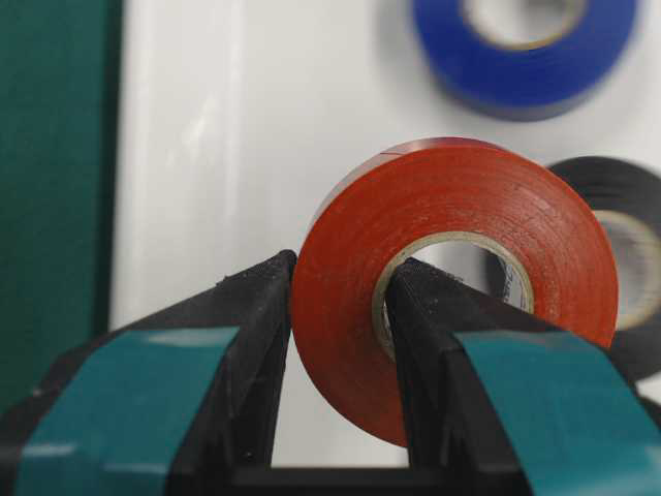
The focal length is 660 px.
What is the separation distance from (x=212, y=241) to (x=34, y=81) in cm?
10.7

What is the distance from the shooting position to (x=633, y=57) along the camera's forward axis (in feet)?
0.72

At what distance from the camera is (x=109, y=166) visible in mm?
265

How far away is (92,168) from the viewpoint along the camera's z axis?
267mm

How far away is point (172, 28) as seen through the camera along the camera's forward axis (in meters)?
0.24

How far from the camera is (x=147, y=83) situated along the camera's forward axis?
0.799ft

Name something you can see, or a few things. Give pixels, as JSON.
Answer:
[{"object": "red tape", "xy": [453, 238]}]

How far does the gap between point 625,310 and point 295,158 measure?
4.84 inches

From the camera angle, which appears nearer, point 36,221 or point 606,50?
point 606,50

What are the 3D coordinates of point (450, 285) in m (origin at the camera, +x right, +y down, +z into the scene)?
(0.025, 0.008, 0.126)

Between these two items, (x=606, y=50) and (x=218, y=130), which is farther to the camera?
(x=218, y=130)

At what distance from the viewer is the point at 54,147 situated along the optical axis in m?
0.27

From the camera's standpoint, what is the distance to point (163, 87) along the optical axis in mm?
241

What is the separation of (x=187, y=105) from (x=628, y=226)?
15.5 cm

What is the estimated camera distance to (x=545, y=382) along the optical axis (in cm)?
7.9

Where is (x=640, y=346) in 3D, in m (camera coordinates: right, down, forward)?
(0.094, 0.030, 0.192)

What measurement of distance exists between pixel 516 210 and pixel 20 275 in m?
0.22

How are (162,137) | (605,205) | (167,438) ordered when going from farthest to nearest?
(162,137) → (605,205) → (167,438)
